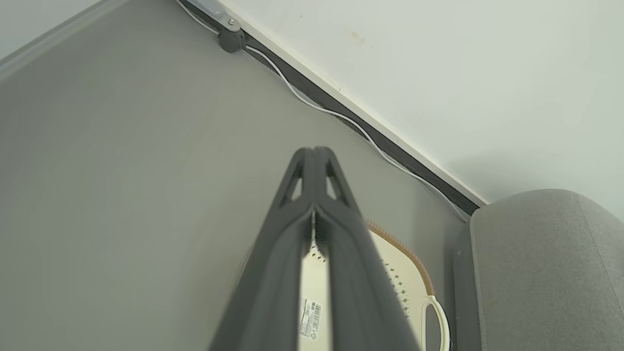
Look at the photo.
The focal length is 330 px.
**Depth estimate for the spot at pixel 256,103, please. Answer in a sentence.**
It's about 25.2 inches away.

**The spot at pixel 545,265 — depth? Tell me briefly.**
Looks like 21.4 inches.

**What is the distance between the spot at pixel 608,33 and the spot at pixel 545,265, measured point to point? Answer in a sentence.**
It's about 15.4 inches.

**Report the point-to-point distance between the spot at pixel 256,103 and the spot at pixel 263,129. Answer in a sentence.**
It's about 2.4 inches.

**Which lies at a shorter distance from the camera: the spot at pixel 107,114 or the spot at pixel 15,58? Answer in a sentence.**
The spot at pixel 15,58 sits closer.

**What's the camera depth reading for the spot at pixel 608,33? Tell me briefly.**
Looks like 20.4 inches.

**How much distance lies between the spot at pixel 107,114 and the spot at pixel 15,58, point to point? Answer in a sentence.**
I get 4.9 inches.

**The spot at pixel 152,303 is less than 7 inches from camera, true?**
No

